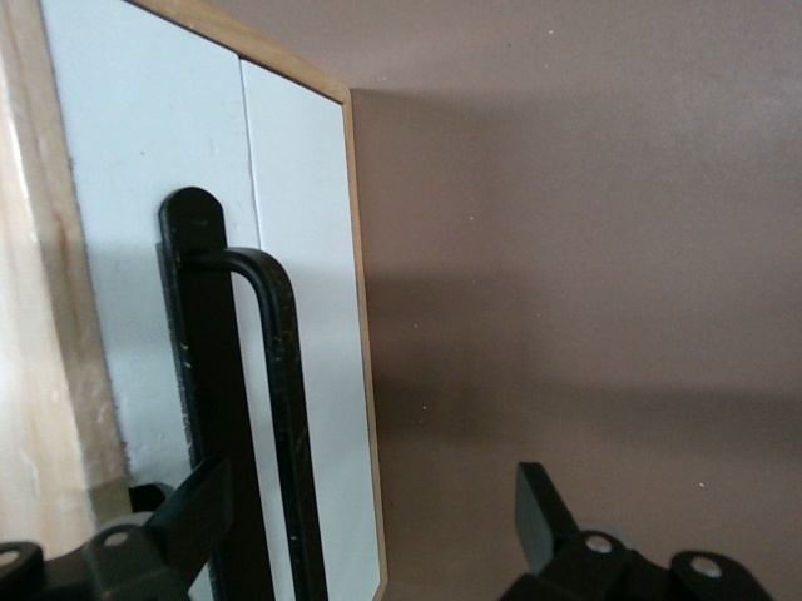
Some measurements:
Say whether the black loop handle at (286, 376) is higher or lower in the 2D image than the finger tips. In the 2D image, the black loop handle at (286, 376) appears higher than the finger tips.
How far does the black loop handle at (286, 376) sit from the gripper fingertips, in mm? 49 millimeters in a straight line.
